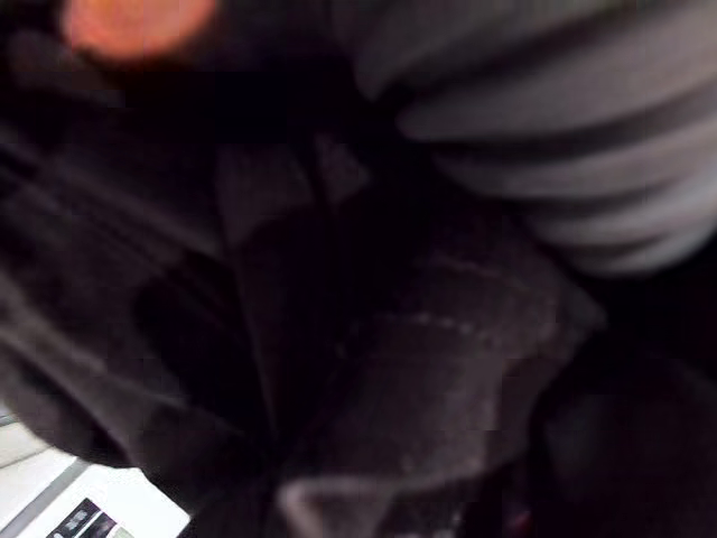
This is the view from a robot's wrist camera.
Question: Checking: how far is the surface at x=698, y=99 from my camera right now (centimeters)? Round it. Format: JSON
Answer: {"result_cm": 7}

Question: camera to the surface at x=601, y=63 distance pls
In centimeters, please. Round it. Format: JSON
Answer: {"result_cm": 7}

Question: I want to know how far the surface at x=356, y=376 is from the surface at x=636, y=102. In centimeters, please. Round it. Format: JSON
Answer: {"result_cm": 8}

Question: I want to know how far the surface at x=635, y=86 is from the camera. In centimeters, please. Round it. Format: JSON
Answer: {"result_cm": 7}

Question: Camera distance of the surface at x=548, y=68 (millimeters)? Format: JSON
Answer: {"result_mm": 72}

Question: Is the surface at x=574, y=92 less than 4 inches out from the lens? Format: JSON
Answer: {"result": true}

